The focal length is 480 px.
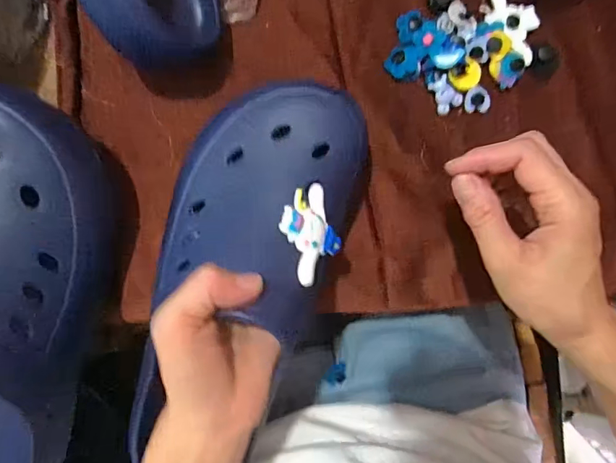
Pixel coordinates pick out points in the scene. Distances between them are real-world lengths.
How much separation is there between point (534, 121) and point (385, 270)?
0.541 feet

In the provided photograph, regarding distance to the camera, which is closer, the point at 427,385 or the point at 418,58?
the point at 418,58

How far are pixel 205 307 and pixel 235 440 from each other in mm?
85

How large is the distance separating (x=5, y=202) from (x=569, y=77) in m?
0.407

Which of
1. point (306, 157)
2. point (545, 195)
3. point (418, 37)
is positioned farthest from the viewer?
point (418, 37)

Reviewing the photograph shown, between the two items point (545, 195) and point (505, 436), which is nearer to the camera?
point (545, 195)

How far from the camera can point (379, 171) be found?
361 millimetres

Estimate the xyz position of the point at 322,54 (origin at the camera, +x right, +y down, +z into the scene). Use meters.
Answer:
(0.011, -0.136, 0.366)

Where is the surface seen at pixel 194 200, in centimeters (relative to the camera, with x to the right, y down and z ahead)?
(-7.0, -1.9, 29.4)

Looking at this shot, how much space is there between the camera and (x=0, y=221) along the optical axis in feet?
0.895

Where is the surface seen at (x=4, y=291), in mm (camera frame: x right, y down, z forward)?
(-172, 34, 270)

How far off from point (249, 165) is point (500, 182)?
160 mm

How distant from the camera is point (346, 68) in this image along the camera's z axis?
1.208 feet

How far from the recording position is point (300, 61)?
1.198ft

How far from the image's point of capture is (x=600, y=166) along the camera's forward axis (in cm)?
37.2

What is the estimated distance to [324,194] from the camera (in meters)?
0.284

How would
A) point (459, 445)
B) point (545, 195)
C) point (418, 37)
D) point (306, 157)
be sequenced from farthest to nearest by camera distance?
point (459, 445) > point (418, 37) > point (306, 157) > point (545, 195)

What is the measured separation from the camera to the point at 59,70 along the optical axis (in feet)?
1.159

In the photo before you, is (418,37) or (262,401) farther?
(418,37)

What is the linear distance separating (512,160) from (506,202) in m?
0.056

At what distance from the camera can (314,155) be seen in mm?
290

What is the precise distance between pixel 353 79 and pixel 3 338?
290 millimetres

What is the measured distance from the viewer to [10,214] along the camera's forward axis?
0.274m
